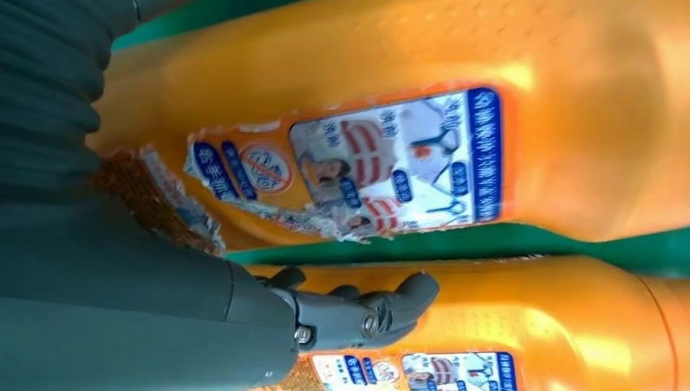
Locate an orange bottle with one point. 521,313
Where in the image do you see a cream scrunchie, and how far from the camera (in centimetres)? cream scrunchie not found
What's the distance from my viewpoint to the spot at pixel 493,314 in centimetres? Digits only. 20.9
